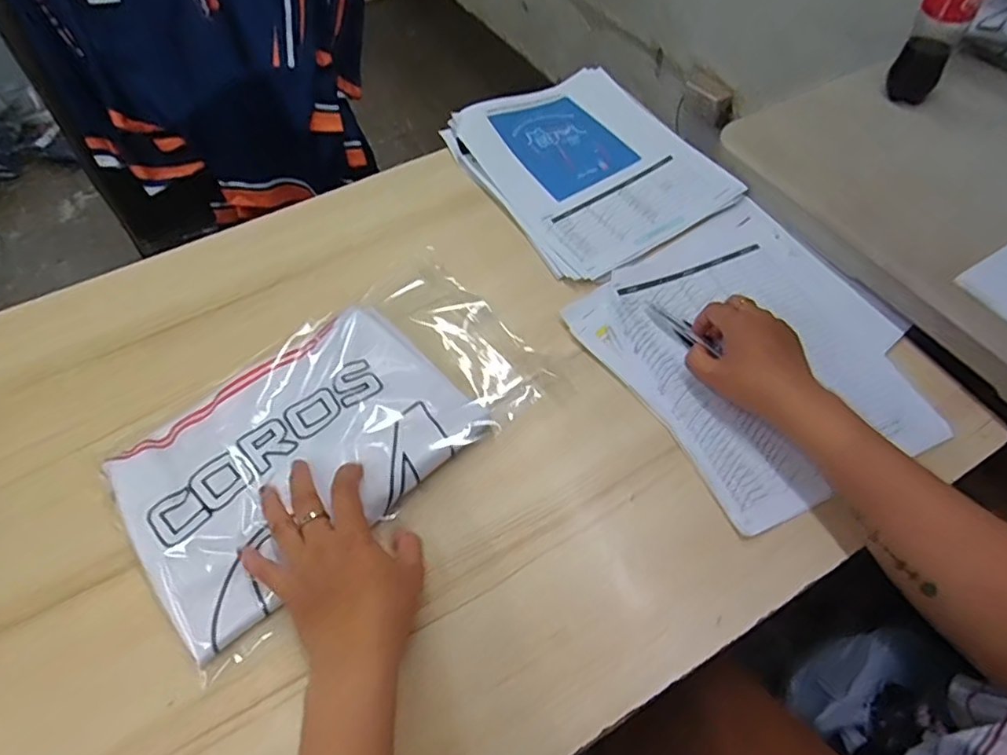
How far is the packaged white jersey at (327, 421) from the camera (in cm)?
50.0
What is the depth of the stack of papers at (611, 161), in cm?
67.1
